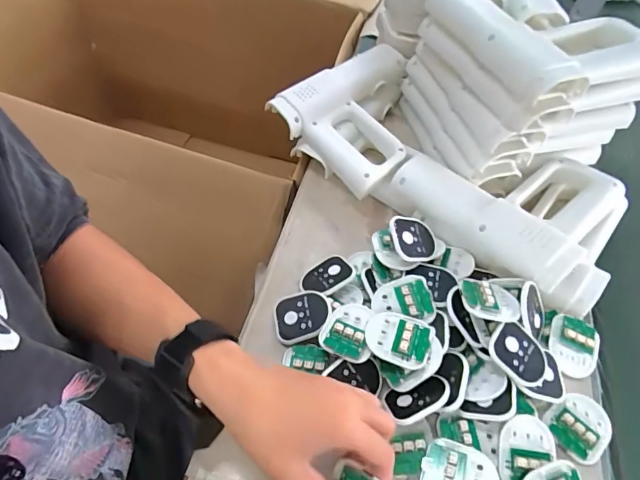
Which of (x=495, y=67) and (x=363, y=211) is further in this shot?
(x=363, y=211)

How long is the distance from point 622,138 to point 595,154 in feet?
1.774

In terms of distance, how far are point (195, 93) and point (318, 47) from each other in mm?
422

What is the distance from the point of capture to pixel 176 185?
58.1 centimetres

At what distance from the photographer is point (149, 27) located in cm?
106.5

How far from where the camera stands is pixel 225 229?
22.74 inches

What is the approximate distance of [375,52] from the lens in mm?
611

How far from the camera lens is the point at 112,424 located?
351 mm

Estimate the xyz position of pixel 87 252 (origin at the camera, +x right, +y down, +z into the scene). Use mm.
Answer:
(-200, 11, 380)

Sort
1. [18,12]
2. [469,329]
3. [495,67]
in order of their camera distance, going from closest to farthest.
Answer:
[469,329] < [495,67] < [18,12]

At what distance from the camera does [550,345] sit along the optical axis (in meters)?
0.433

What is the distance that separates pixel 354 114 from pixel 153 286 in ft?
1.102

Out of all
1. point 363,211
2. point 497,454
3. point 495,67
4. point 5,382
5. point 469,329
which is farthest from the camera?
point 363,211

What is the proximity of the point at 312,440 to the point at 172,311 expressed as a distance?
0.159 m

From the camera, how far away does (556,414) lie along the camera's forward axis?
39.7 cm

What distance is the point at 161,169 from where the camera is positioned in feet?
1.900

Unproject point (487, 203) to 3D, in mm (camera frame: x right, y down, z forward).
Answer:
(179, -39, 475)

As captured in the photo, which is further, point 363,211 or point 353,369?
point 363,211

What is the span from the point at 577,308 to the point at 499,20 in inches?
12.35

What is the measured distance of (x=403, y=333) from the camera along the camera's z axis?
15.56 inches

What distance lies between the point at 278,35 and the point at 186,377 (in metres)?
0.824

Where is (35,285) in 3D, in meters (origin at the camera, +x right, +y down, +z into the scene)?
(-0.202, 0.032, 0.314)

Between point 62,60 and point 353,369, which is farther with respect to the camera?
point 62,60
